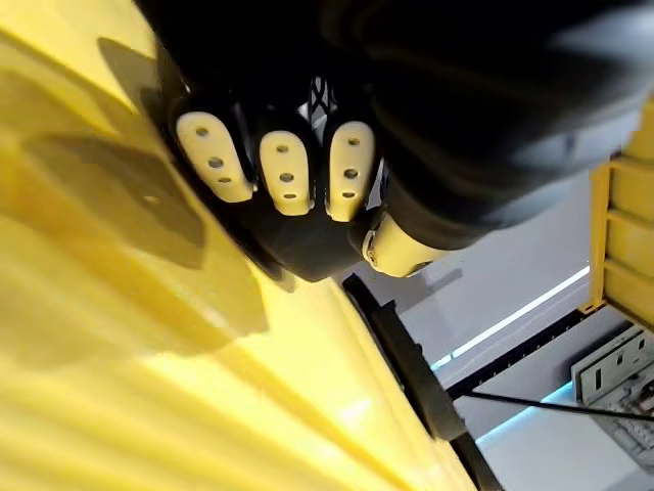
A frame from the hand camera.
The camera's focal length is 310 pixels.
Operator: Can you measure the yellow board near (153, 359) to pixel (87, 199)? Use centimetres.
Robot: 3.8 centimetres
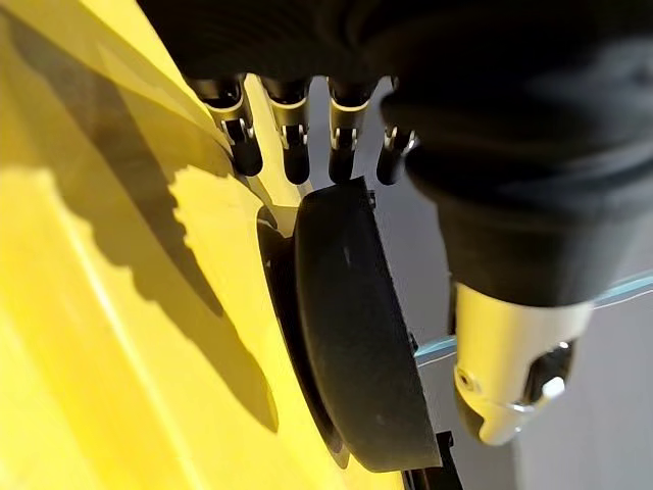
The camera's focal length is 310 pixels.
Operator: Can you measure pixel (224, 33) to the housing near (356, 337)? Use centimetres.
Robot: 10.5 centimetres
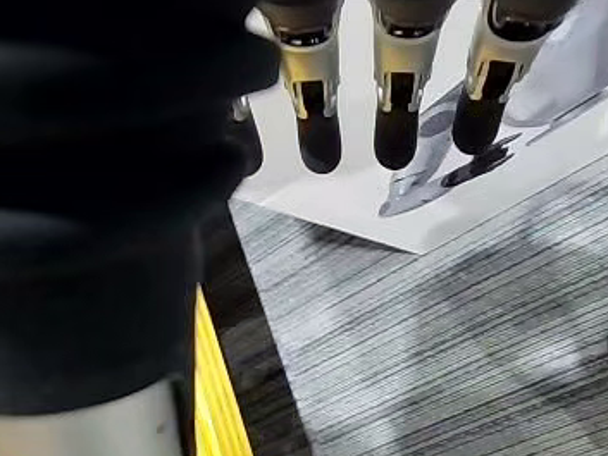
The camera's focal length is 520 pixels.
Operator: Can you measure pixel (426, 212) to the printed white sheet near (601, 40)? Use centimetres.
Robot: 21.4 centimetres
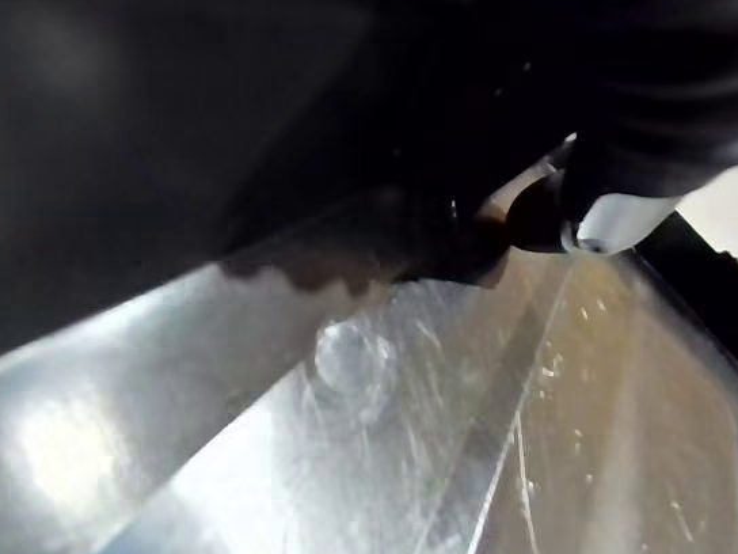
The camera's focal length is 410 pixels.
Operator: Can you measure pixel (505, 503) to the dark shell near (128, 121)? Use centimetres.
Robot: 9.2 centimetres
